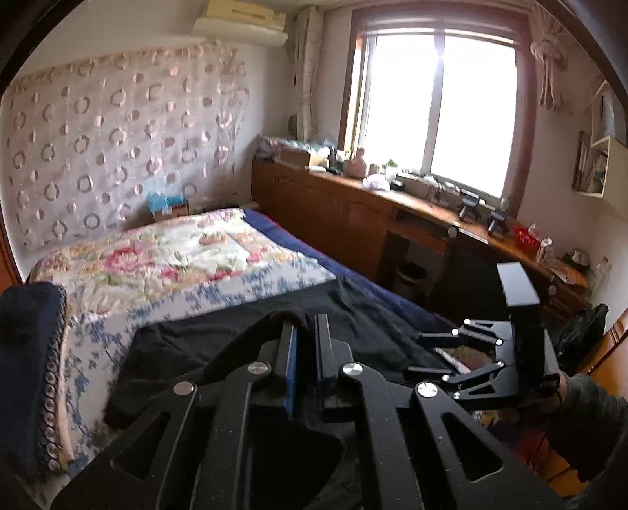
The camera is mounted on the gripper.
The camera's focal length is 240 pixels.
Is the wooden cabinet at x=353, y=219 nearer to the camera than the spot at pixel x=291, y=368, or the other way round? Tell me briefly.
The spot at pixel x=291, y=368 is closer.
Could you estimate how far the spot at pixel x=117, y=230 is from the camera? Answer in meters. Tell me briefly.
Close to 1.53 meters.
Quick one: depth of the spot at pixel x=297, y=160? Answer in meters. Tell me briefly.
1.83 meters from the camera.
